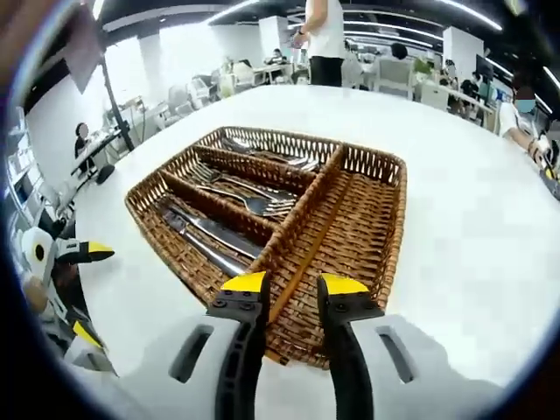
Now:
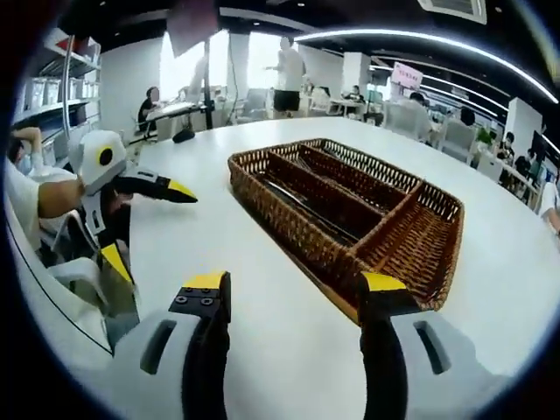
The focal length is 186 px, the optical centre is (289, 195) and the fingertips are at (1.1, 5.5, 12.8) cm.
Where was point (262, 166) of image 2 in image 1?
[164, 188]
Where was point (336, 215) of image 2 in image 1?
[235, 229]
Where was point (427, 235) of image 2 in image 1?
[361, 217]
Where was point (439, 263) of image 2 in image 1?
[382, 252]
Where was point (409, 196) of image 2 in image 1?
[321, 176]
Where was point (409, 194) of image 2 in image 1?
[319, 174]
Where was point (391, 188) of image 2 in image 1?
[300, 169]
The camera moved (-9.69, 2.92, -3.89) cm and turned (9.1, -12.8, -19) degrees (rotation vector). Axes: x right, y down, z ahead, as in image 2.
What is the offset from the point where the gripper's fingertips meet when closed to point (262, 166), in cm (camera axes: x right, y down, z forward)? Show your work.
Match in image 1: (164, 188)
Lens distortion: too large to triangulate
Estimated depth ≈ 35.9 cm
Right of the camera = (x − centre x) × depth / focal length = (262 − 289) × 35.9 / 186 = -5.2 cm
Down from the camera = (y − centre y) × depth / focal length = (166 − 195) × 35.9 / 186 = -5.6 cm
Offset = (right, down, depth) − fingertips = (-5.2, -5.6, 35.9) − (1.1, 5.5, 12.8) = (-6.3, -11.1, 23.1) cm
Between the fingers? no
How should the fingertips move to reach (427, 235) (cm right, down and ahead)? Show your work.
Match in image 1: (361, 217)
Lens distortion: too large to triangulate
Estimated depth ≈ 21.8 cm
Right of the camera ≈ 20.7 cm
Down from the camera ≈ 6.1 cm
Offset = (right, down, depth) − fingertips = (20.7, 6.1, 21.8) − (1.1, 5.5, 12.8) = (19.6, 0.6, 9.0) cm
Between the fingers? no
